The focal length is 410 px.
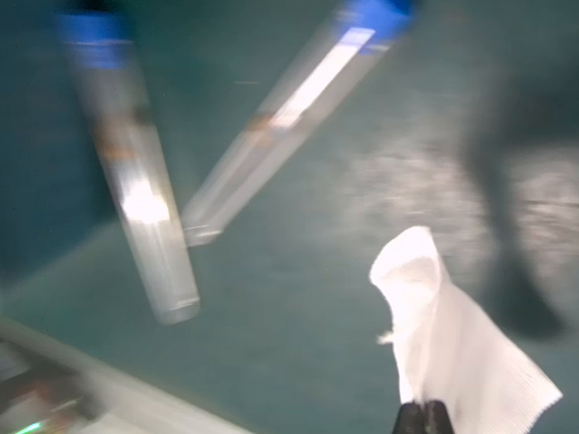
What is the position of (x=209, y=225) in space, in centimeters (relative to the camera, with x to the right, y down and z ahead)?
(-3.7, 0.3, 22.8)

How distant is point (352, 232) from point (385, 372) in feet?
0.248

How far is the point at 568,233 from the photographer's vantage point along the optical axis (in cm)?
11.8

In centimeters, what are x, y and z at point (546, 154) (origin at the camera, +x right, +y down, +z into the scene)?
(8.1, -1.8, 11.2)

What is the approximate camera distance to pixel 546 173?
4.49 inches

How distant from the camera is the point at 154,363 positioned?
338 mm

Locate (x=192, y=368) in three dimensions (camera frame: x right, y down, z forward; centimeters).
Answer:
(-5.9, 9.5, 31.1)

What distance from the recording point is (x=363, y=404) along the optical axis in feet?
0.733

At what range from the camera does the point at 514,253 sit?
5.23 inches

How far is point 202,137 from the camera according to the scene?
20.2 centimetres

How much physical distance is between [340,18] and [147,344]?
0.267 meters

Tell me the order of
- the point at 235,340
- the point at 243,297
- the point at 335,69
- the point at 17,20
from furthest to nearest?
1. the point at 235,340
2. the point at 243,297
3. the point at 17,20
4. the point at 335,69

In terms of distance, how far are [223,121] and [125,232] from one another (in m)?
0.117

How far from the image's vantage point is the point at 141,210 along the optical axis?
0.246m

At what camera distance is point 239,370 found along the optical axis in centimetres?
27.8

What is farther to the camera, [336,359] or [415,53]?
[336,359]

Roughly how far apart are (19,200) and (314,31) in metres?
0.154

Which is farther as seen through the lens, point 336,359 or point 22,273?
point 22,273

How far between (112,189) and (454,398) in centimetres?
22.1

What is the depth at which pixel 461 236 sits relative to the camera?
5.63 inches

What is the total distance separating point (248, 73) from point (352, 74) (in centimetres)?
4.6

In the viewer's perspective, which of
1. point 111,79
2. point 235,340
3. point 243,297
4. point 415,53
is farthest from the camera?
point 235,340

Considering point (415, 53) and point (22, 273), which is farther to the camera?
point (22, 273)
